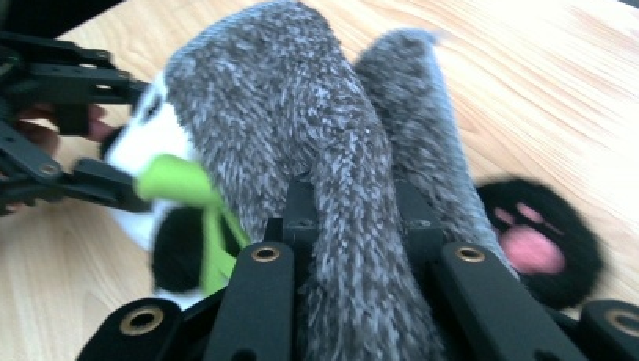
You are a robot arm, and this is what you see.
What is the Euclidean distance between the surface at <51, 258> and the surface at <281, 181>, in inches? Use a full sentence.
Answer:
The real-world distance between the surface at <51, 258> and the surface at <281, 181> is approximately 9.5 inches.
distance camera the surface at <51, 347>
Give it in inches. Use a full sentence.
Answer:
The range from the camera to the surface at <51, 347> is 8.5 inches.
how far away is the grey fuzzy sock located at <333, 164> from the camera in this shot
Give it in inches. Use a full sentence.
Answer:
The camera is separated from the grey fuzzy sock located at <333, 164> by 3.5 inches.
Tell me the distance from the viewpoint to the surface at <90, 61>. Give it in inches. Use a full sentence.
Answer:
From where the picture was taken, the surface at <90, 61> is about 8.5 inches away.
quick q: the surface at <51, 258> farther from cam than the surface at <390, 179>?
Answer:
yes
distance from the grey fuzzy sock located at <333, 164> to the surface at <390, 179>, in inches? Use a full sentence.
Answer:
A string stretched from the grey fuzzy sock located at <333, 164> to the surface at <390, 179> would measure 0.6 inches.
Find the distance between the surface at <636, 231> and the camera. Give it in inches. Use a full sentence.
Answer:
The distance from the camera to the surface at <636, 231> is 7.8 inches.
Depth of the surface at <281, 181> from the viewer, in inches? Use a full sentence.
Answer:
The distance between the lens and the surface at <281, 181> is 4.1 inches.
